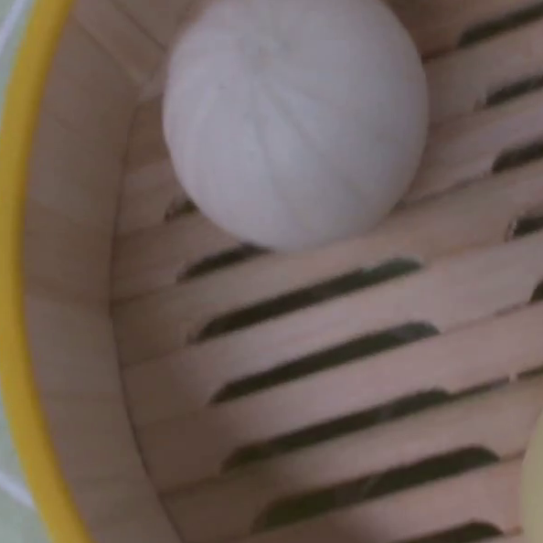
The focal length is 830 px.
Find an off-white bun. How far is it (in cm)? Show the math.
Pixel: (293, 108)
Edge pixels: (168, 150), (424, 70)
Size in the image = √((424 - 168)² + (150 - 70)²) = 268 px
Physical size ≈ 5.2 cm
Depth = focal length · physical size / size in the image = 830 · 5.2 / 268 = 16.1 cm
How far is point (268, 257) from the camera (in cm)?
18.0
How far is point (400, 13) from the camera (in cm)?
18.3
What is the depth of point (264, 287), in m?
0.180
